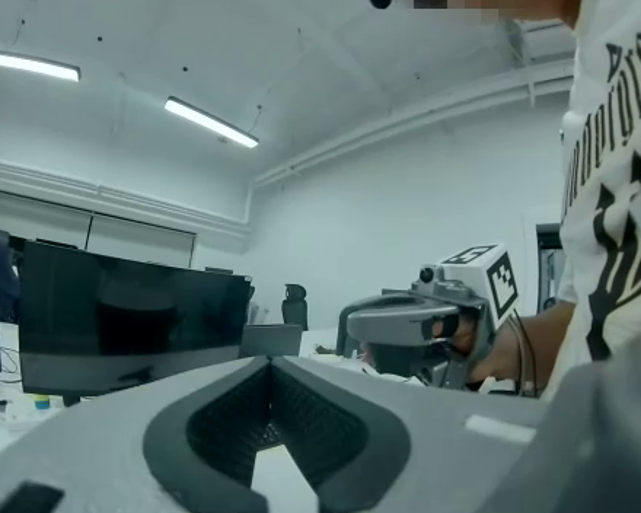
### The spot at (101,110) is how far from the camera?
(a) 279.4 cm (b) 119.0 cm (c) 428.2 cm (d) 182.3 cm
d

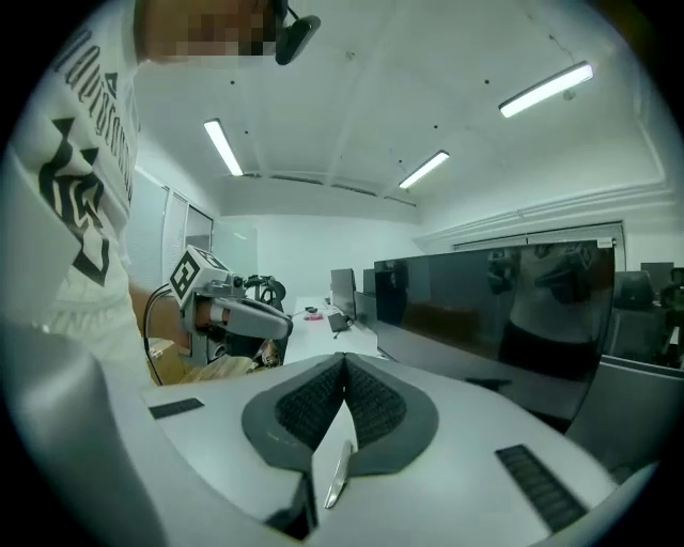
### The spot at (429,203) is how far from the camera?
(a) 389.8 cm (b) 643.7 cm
a

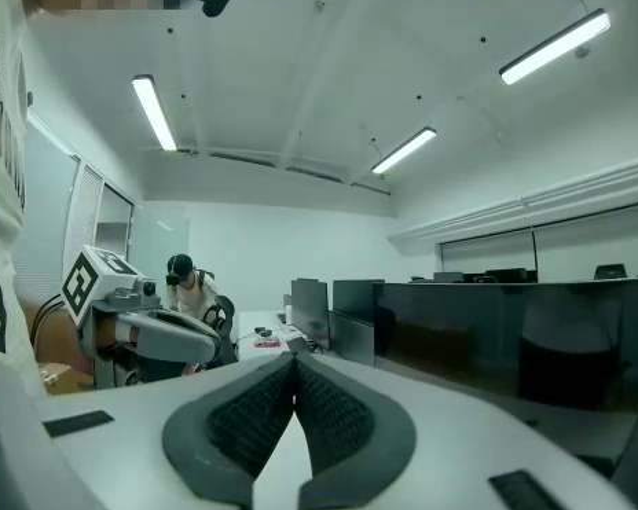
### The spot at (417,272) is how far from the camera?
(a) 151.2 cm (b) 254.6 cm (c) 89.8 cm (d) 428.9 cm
d

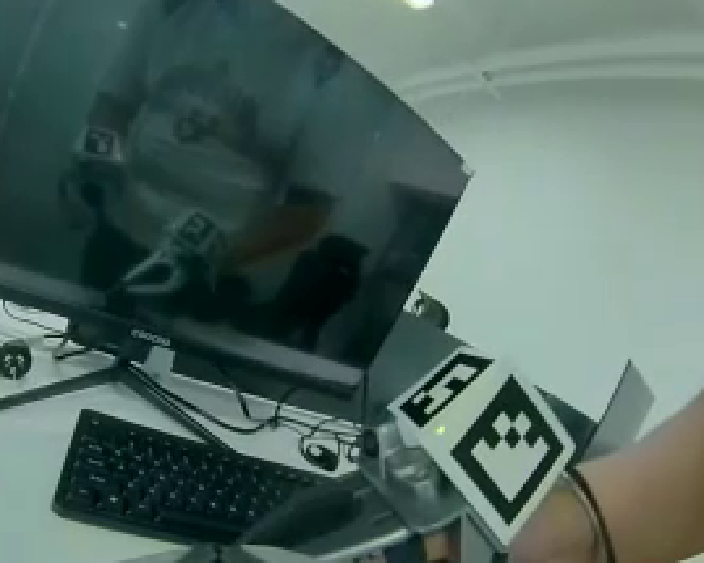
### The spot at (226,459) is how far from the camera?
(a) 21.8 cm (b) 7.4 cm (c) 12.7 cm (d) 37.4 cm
d

